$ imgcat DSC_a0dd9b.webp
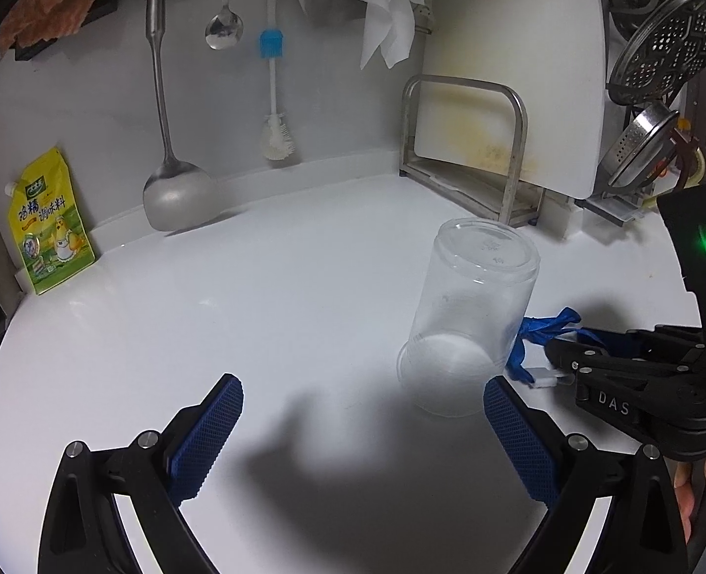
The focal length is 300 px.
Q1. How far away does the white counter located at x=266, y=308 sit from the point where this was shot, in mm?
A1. Approx. 230 mm.

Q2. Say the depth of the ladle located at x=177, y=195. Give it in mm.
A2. Approx. 284 mm.

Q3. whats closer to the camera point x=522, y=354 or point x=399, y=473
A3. Point x=399, y=473.

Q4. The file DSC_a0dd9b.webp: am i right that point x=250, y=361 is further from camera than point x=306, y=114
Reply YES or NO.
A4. NO.

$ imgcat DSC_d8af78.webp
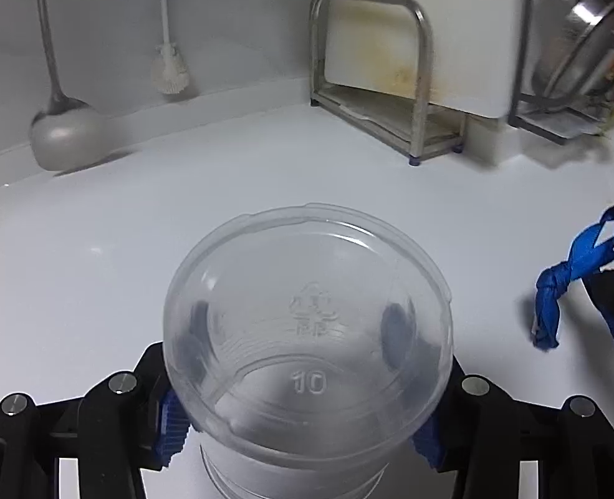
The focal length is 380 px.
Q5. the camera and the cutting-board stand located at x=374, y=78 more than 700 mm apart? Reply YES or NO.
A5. NO.

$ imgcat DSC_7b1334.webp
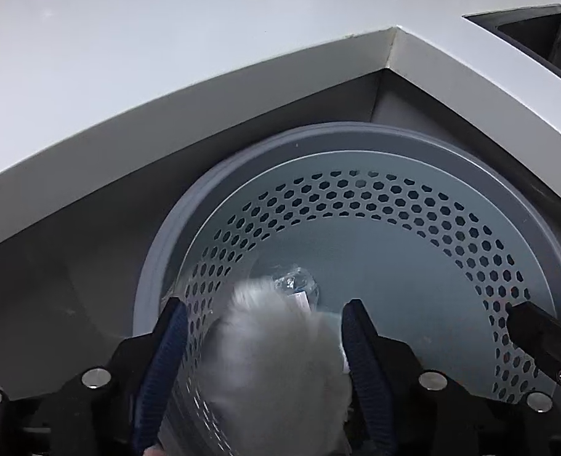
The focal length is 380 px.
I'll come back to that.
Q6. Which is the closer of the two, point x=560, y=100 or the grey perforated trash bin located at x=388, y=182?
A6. Point x=560, y=100.

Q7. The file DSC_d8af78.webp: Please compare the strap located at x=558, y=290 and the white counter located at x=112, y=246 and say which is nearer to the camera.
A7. The strap.

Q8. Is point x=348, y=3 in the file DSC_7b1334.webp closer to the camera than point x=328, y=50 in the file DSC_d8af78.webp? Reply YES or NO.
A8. YES.

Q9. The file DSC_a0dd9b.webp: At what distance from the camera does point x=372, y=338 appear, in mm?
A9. Approx. 205 mm.

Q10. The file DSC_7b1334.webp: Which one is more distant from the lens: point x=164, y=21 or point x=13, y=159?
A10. Point x=164, y=21.

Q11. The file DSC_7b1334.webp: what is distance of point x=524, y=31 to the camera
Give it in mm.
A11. Approx. 326 mm.

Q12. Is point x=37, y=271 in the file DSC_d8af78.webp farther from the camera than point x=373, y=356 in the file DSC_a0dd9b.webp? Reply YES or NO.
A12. YES.

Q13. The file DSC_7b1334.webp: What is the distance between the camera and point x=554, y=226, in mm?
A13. Approx. 217 mm.

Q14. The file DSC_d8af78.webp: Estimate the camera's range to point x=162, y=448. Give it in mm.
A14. Approx. 71 mm.

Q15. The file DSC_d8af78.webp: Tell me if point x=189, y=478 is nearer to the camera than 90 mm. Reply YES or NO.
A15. NO.

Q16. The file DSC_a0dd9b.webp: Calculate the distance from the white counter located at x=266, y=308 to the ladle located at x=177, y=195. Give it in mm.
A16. Approx. 182 mm.

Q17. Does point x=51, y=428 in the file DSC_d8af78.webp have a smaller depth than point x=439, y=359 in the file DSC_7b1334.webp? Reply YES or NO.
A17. YES.

